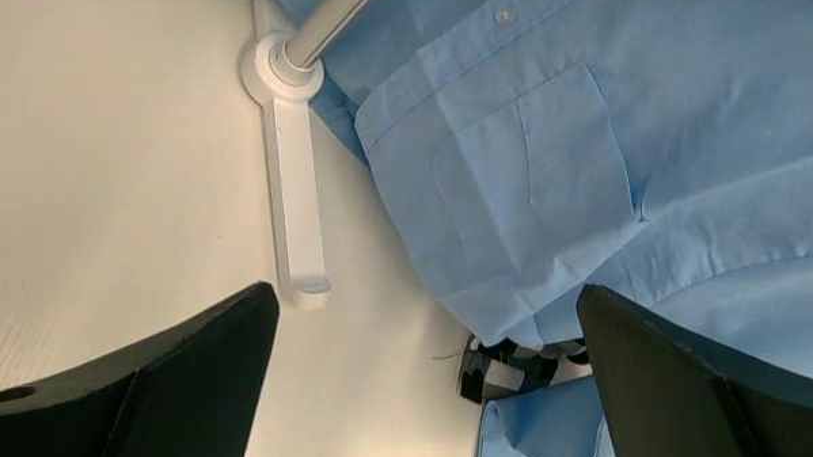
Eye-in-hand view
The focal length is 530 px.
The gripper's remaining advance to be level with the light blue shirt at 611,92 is 15.2 centimeters.
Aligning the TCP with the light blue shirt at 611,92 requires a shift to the right.
